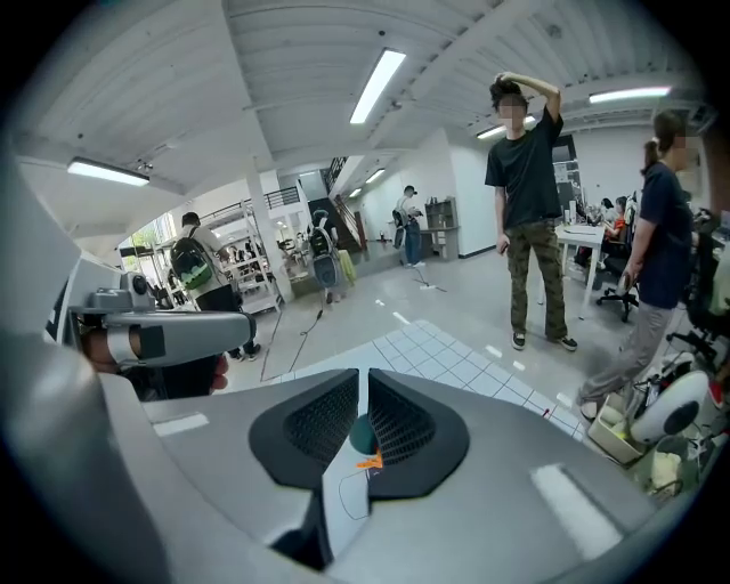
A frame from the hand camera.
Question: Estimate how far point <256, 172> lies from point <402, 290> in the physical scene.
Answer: Around 3.47 metres.

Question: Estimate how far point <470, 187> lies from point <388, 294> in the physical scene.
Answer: Around 2.91 metres.

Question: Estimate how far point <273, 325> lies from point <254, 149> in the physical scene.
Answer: Around 3.03 metres.

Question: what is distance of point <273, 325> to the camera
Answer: Around 2.45 metres.

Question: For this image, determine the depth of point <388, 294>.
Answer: Around 2.62 metres.

